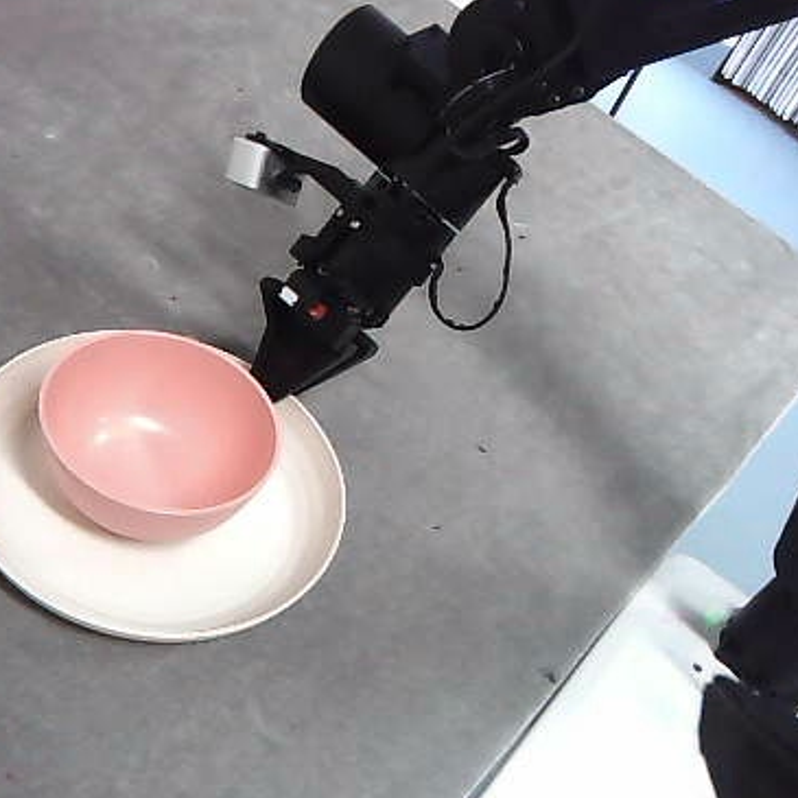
**gripper has to go left to reach the white plate near <213, 584>?
a: Yes b: No**
a: Yes

**Left or right of the claw is the bowl near <158, 427>?
a: left b: right**
a: left

**Would the hand remain short of the bowl near <158, 427> following a 0.69 m forward move along its axis?
a: Yes b: No**
b: No

